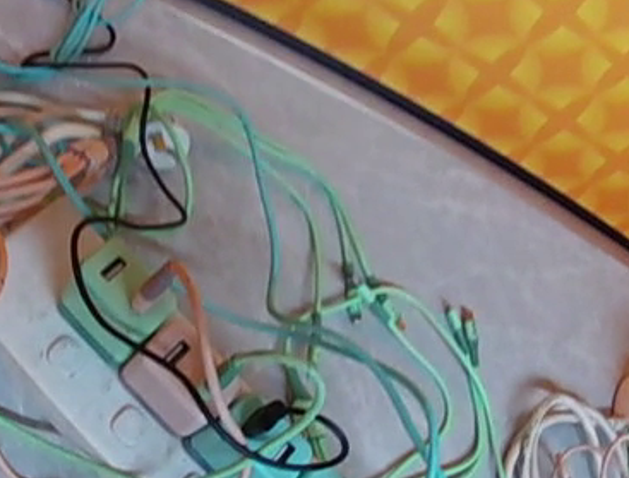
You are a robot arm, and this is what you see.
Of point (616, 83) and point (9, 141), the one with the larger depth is point (616, 83).
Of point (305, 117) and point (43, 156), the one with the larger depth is point (305, 117).
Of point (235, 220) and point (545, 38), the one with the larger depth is point (545, 38).
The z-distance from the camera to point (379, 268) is 46.4 centimetres.
